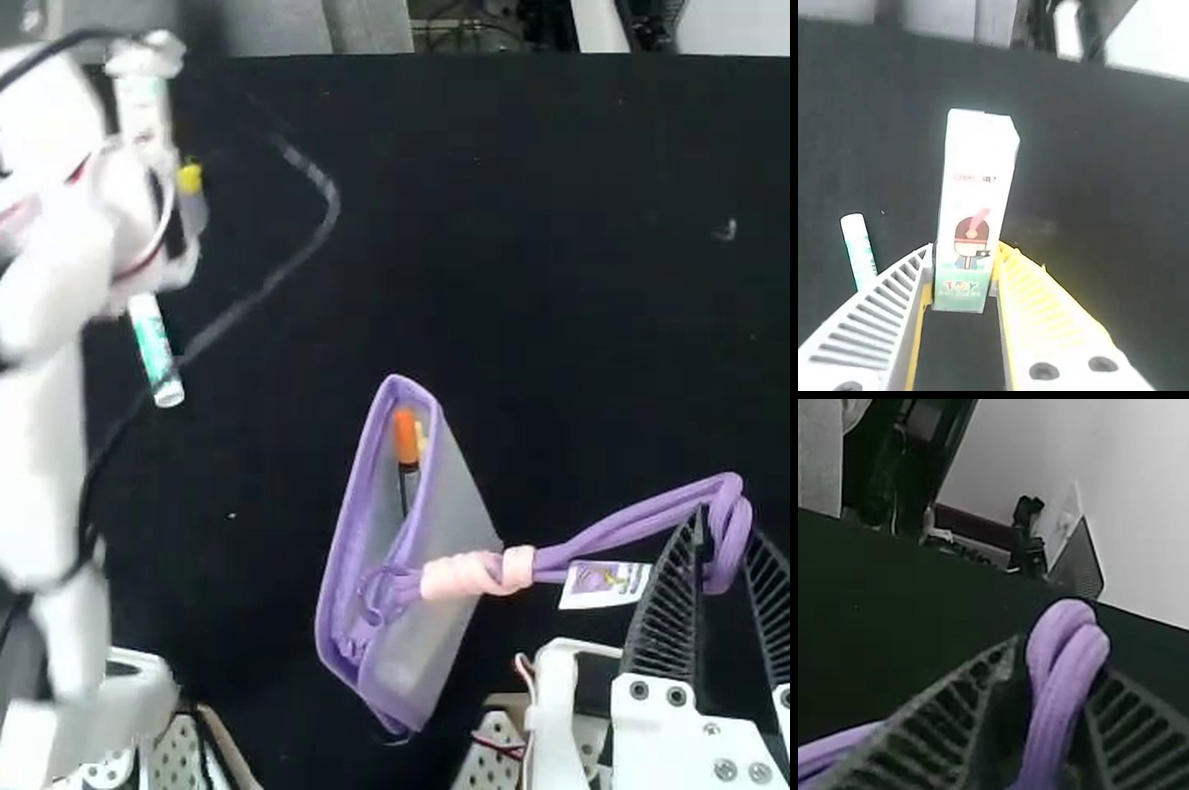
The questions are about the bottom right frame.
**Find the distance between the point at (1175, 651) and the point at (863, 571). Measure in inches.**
11.1 inches.

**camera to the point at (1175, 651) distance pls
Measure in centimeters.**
64.9 centimeters.

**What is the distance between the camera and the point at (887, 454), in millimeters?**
2104 millimeters.

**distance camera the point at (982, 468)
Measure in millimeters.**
2176 millimeters.

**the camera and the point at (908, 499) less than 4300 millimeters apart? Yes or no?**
Yes.

